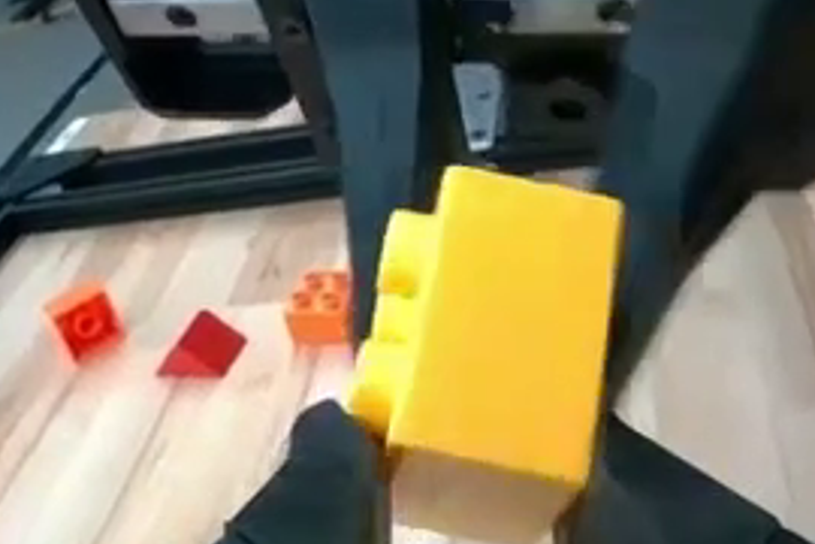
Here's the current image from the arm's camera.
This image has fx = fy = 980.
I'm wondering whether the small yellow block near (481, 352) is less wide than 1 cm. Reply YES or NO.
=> NO
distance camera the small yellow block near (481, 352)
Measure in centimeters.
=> About 9.5 cm.
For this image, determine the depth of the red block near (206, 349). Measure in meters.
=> Depth: 0.490 m.
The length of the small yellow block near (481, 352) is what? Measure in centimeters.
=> It comes to about 3.8 cm.
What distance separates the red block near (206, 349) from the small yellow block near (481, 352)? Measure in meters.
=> Looks like 0.407 m.
